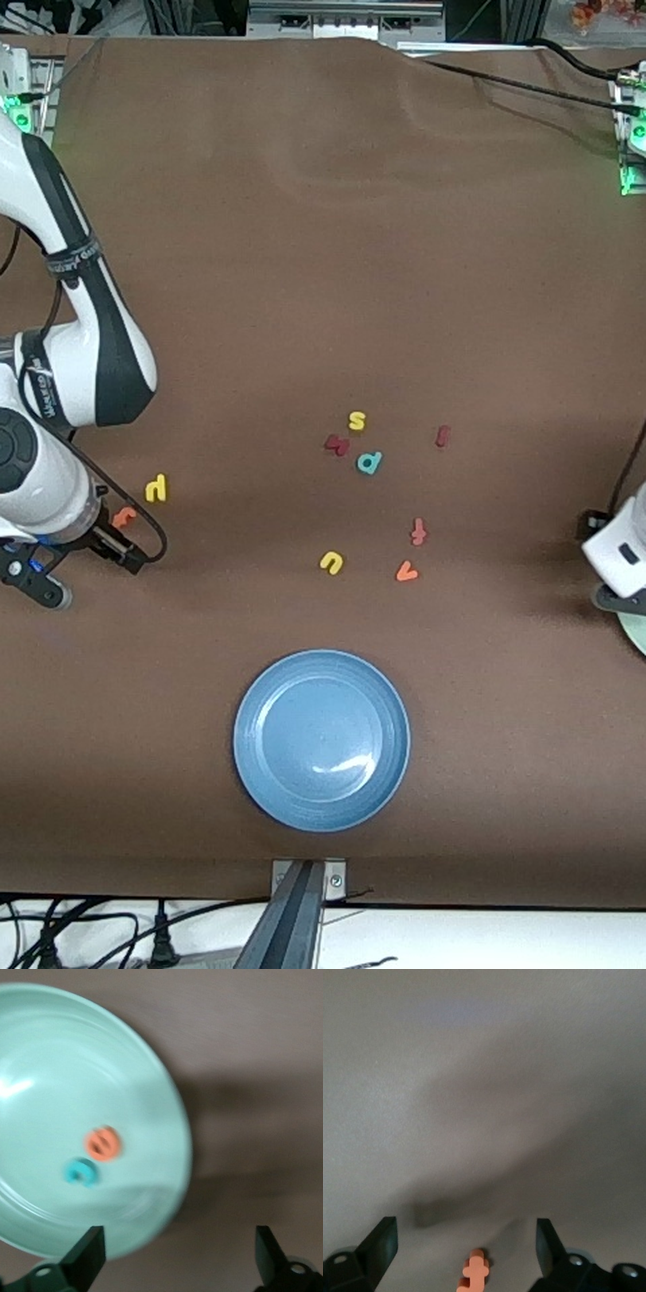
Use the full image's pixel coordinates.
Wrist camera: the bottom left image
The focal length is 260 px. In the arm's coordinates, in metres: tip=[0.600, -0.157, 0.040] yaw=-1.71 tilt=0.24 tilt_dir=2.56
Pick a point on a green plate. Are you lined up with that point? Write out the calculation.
Green plate: at (48, 1071)
Where the gripper would land: (190, 1194)
Offset right in the image ≈ -0.098 m
Offset up in the image ≈ 0.098 m
Image right, in the arm's axes = (cos(yaw), sin(yaw)) = (cos(-1.71), sin(-1.71)) = (-0.139, -0.990)
Image up, in the arm's axes = (-sin(yaw), cos(yaw)) = (0.990, -0.139)
Move = offset right * image right + offset up * image up = -0.098 * (-0.139, -0.990) + 0.098 * (0.990, -0.139) = (0.111, 0.083) m
Goal = tip + move = (0.600, -0.157) + (0.111, 0.083) = (0.711, -0.074) m
Distance to move = sqrt(0.111^2 + 0.083^2) = 0.139 m
Lined up (within 0.02 m)? 0.139 >= 0.02, so no
